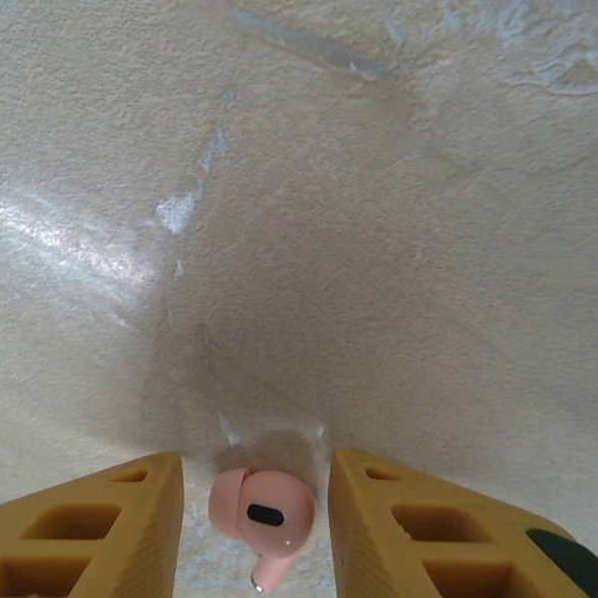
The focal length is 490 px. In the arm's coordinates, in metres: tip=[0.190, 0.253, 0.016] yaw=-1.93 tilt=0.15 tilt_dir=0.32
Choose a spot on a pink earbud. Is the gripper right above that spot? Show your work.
Pink earbud: at (263, 510)
Going straight down, the gripper lands at: (260, 451)
Error right in the image: about 0.001 m
Error up in the image: about -0.008 m
Image right, in the arm's axes = (cos(yaw), sin(yaw)) = (cos(-1.93), sin(-1.93)) = (-0.352, -0.936)
Image up, in the arm's axes = (-sin(yaw), cos(yaw)) = (0.936, -0.352)
Move = error right * image right + error up * image up = 0.001 * (-0.352, -0.936) + (-0.008) * (0.936, -0.352) = (-0.008, 0.002) m
Goal = tip + move = (0.190, 0.253) + (-0.008, 0.002) = (0.182, 0.255) m
Length of the move = sqrt((-0.008)^2 + 0.002^2) = 0.008 m
Lined up (within 0.02 m)? 0.008 < 0.02, so yes
